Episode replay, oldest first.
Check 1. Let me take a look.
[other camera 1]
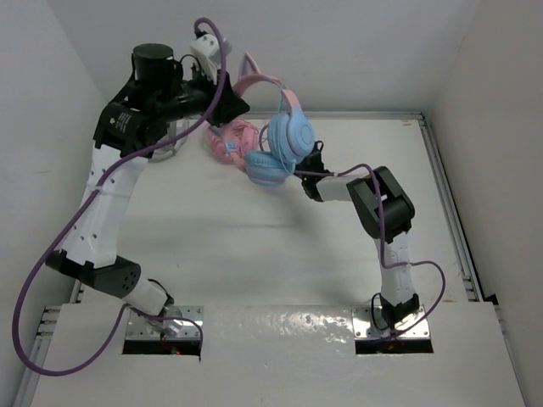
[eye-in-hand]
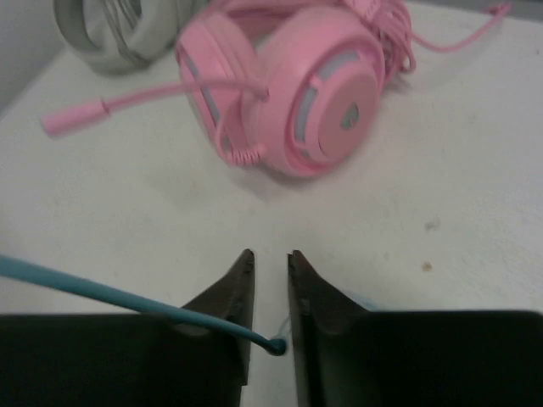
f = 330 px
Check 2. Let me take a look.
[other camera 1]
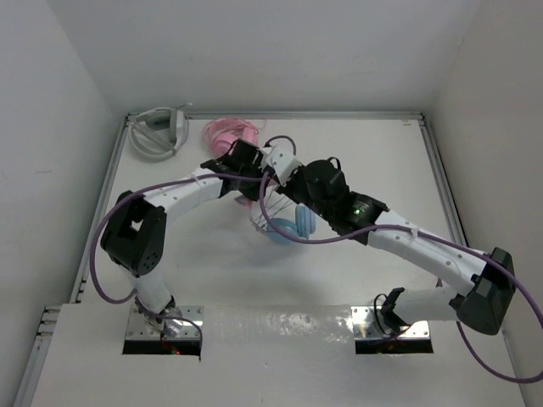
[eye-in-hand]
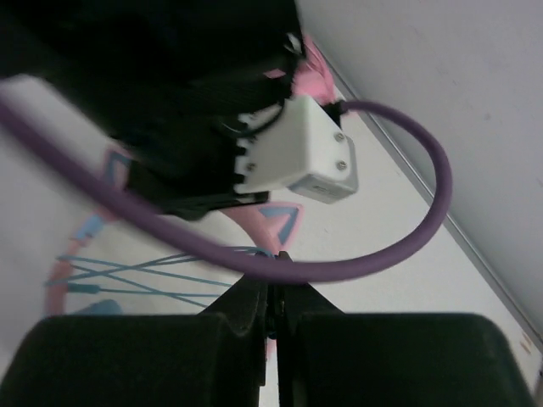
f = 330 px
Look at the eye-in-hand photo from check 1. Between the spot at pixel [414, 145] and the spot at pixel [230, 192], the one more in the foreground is the spot at pixel [414, 145].
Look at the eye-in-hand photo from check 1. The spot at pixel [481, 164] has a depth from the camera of 21.7 cm.
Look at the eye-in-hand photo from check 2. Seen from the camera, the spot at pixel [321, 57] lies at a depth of 49.9 cm.
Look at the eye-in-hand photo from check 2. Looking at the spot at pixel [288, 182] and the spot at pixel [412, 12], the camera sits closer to the spot at pixel [288, 182].
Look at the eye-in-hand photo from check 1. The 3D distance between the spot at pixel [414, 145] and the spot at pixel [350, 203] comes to 6.3 cm.
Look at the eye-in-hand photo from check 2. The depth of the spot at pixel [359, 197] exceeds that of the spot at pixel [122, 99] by 40.1 cm.
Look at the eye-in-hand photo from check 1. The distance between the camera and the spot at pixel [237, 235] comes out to 25.5 cm.
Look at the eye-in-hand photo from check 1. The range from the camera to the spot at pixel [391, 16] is 20.5 cm.
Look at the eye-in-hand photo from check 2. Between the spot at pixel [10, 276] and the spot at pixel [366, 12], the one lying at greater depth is the spot at pixel [366, 12].
